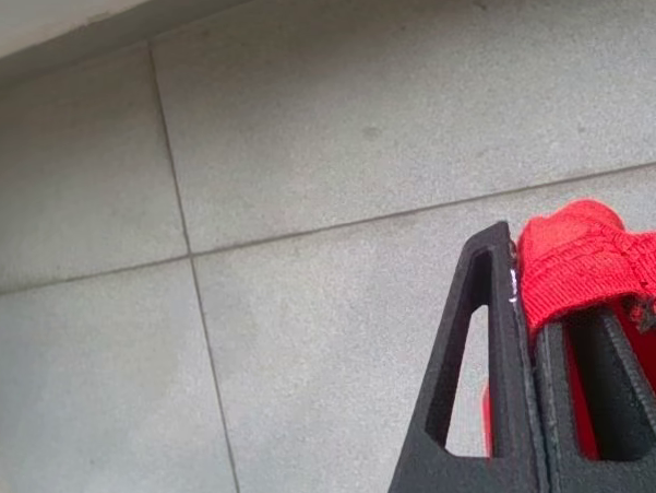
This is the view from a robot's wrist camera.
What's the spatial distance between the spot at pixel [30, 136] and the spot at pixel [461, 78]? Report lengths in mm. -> Just about 583 mm.
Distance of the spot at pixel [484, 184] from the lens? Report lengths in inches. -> 26.1 in from the camera.
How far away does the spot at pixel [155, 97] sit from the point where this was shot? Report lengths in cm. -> Depth: 86.2 cm.
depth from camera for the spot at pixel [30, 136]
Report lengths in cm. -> About 97.5 cm.
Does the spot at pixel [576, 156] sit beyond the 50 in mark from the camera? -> nope
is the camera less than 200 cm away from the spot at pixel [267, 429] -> yep
